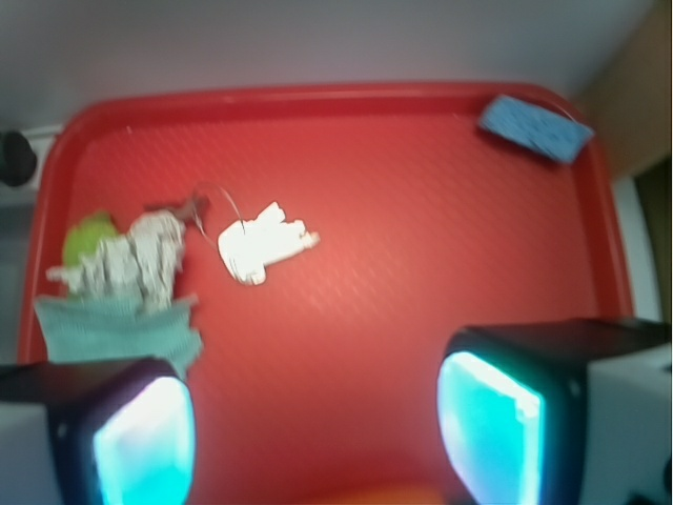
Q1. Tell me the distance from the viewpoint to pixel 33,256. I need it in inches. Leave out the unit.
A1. 8.9

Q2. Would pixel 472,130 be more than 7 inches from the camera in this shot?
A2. Yes.

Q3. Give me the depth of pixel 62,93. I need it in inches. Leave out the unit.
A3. 9.4

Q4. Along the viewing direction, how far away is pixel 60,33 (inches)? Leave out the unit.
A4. 7.7

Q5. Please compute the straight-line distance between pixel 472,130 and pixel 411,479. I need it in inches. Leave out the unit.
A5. 9.4

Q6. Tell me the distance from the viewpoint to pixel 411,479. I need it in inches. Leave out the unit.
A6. 8.0

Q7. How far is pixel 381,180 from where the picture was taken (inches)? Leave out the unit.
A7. 9.6

